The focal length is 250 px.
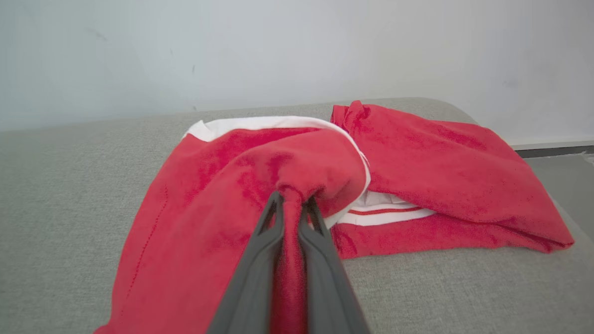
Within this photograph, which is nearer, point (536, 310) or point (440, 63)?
point (536, 310)

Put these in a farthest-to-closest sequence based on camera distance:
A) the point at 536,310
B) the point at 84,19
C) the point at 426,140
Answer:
the point at 84,19 → the point at 426,140 → the point at 536,310

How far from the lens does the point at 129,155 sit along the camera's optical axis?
317mm

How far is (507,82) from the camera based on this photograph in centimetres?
56.7

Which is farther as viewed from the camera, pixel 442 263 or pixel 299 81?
pixel 299 81

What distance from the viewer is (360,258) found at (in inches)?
7.50

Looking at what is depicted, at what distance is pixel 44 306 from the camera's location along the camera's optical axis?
177 millimetres

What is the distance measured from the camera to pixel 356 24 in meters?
0.479

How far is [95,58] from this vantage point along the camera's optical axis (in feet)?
1.618

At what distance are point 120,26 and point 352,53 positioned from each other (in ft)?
1.480

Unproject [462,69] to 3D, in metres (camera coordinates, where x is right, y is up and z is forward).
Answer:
(0.362, 0.214, 0.543)

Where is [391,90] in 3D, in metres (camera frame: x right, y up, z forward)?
(0.214, 0.175, 0.570)

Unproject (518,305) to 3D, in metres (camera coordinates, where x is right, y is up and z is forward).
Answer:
(0.158, -0.098, 0.162)

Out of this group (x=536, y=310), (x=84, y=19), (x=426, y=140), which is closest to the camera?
(x=536, y=310)

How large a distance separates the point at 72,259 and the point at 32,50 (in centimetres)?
53.5

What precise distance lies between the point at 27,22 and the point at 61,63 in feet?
0.275

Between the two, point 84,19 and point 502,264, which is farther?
point 84,19

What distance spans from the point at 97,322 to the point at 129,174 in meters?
0.168

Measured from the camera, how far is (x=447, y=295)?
167mm

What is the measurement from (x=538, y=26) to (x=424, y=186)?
0.555 metres

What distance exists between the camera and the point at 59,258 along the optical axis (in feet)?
0.680

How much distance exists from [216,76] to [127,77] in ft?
0.621

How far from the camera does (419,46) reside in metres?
0.509
